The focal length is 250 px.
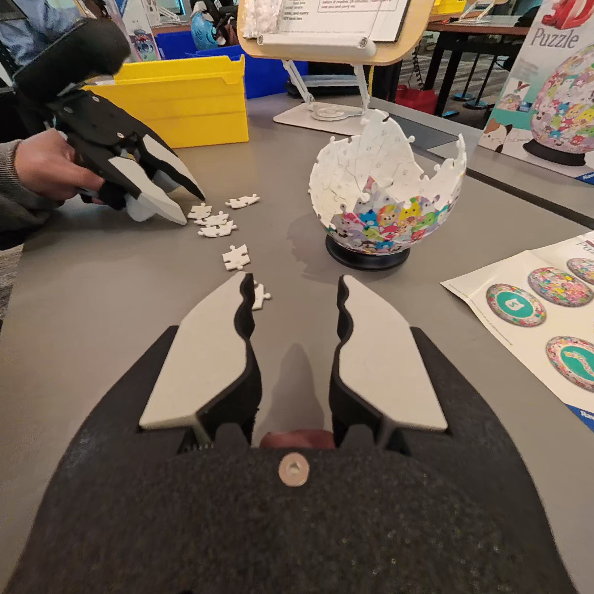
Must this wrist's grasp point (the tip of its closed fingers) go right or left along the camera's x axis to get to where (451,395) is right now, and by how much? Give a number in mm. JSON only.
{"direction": "right", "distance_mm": 43}

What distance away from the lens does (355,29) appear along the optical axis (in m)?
0.38

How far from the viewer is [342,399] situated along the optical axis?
7.1cm

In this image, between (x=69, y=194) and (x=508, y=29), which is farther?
(x=508, y=29)

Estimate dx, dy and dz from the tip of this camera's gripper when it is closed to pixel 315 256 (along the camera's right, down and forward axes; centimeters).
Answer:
(2.0, -3.4, 12.7)

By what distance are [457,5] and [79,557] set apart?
3.35 meters

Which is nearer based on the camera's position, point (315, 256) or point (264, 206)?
point (315, 256)

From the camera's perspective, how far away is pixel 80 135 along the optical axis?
0.24 metres

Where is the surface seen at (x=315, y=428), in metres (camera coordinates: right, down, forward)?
(0.012, 0.085, 0.162)

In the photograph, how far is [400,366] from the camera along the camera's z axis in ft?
0.25

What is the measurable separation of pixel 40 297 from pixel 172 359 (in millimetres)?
272

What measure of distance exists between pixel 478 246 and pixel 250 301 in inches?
10.52

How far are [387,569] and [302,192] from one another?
373mm

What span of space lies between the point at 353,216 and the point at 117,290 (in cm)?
23.6

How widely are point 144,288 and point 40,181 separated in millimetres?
176

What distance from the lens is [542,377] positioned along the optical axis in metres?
0.18

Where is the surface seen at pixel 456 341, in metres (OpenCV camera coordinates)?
(0.126, 0.035, 0.197)

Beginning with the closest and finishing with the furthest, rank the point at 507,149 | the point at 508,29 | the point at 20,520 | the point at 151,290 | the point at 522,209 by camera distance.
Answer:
the point at 20,520 < the point at 151,290 < the point at 522,209 < the point at 507,149 < the point at 508,29

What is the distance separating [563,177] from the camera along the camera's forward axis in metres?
0.35

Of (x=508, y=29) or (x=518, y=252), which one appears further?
(x=508, y=29)

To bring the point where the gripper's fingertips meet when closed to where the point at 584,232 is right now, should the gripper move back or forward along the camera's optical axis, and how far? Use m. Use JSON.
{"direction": "forward", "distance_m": 0.134}

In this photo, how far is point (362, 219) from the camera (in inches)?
7.43

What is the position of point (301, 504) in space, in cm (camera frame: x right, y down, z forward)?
(0.1, 3.7, 4.5)

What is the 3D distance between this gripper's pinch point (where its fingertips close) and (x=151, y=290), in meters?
0.17

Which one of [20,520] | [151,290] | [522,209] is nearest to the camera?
[20,520]

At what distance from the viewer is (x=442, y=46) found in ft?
6.63

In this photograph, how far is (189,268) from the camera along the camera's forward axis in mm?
265
